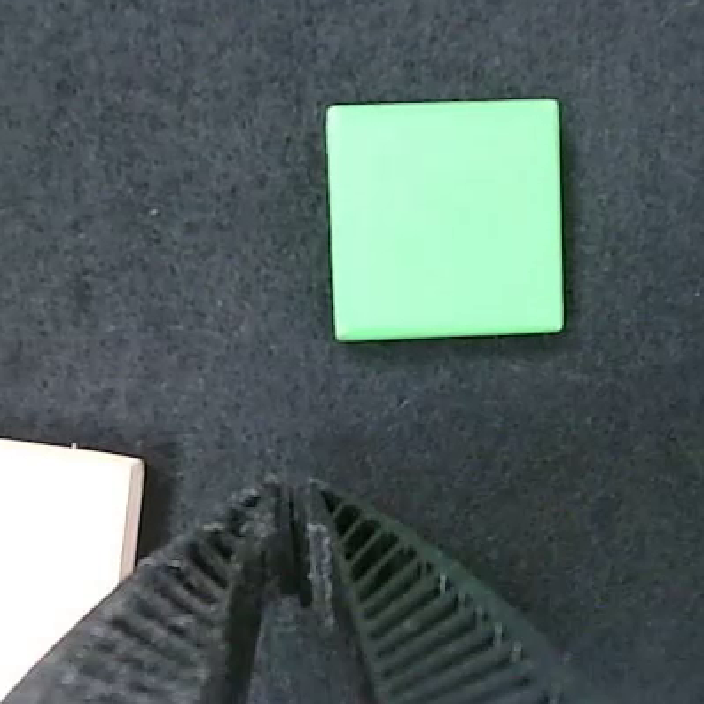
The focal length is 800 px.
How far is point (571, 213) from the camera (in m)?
0.13
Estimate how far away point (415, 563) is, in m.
0.11
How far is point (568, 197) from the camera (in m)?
0.13
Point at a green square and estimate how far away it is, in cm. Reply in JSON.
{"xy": [447, 220], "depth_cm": 12.5}
